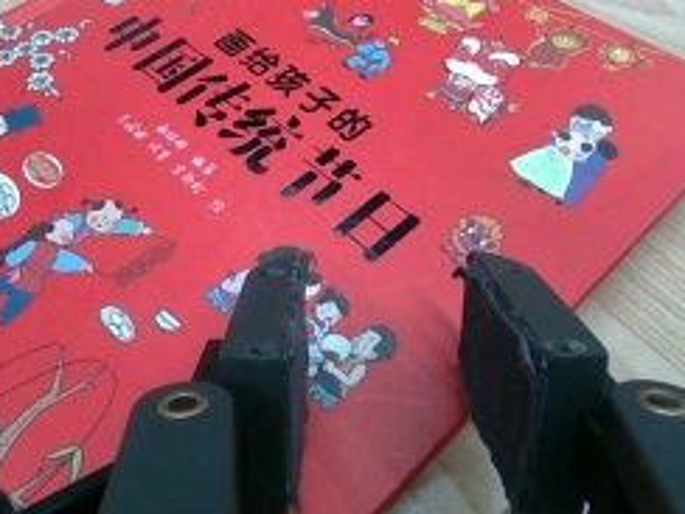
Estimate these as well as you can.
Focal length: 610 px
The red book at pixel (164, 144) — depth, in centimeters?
14.6 cm

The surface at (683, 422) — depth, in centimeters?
6.3 cm

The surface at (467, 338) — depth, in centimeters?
9.2 cm

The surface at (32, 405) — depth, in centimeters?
11.1 cm

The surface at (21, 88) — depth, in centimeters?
16.0 cm

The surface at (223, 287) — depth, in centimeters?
12.0 cm

